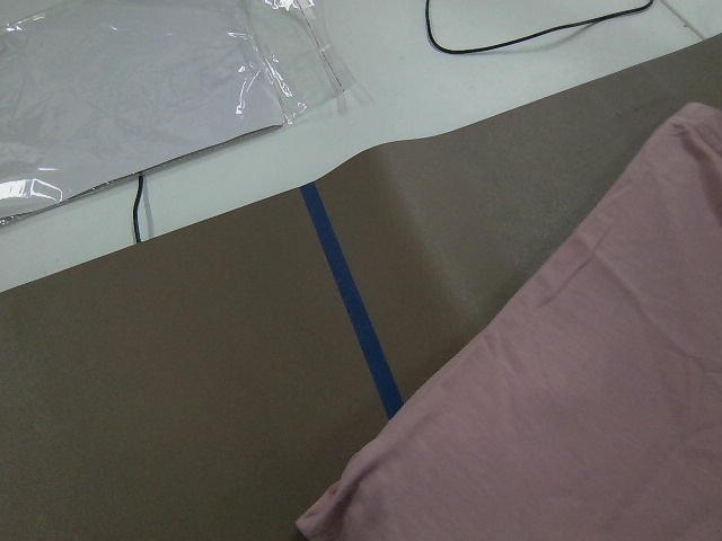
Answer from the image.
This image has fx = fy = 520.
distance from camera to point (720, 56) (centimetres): 34.8
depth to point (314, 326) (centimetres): 29.1
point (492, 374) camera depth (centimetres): 26.7
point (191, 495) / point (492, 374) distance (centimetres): 16.1
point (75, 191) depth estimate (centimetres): 49.4
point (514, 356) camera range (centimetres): 27.0
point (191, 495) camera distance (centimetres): 25.6
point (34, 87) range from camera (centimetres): 56.8
